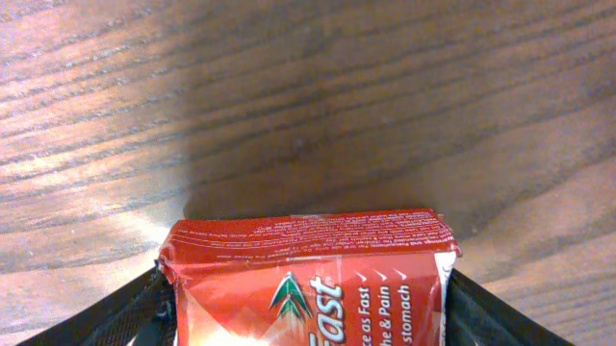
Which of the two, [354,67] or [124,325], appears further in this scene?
[354,67]

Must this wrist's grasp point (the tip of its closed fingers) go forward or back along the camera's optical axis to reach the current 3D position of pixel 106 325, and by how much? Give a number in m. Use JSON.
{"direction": "back", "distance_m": 0.035}

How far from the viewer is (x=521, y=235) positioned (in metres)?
0.111

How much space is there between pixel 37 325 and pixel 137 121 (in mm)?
93

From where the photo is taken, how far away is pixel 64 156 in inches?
4.20

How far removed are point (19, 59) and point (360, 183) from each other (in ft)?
0.389

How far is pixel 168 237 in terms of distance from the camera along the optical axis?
0.091 meters

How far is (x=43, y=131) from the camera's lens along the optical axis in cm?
10.5

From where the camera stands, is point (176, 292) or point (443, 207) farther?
point (443, 207)

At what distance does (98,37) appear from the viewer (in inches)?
3.87

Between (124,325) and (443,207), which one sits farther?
(443,207)

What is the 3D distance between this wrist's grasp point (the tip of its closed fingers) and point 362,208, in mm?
33

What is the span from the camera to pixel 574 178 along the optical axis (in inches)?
4.19

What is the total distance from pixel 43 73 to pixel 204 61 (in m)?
0.053

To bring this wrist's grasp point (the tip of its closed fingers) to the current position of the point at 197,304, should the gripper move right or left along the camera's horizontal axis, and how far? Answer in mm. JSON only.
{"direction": "left", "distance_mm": 27}

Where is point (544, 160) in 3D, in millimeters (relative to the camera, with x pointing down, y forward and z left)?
(-4, 105, -81)

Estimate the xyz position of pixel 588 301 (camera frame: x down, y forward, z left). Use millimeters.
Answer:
(49, 117, -107)

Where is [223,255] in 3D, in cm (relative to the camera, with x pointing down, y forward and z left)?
(2.2, 8.3, 2.2)

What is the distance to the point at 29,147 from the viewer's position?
106 millimetres

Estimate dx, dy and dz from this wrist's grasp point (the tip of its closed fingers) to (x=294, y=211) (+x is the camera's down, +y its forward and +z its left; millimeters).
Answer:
(-21, 15, 4)

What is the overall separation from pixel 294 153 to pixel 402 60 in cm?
4.6

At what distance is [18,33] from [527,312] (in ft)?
0.663

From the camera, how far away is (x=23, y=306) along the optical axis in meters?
0.120

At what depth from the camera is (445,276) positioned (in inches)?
3.13

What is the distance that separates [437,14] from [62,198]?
0.141m
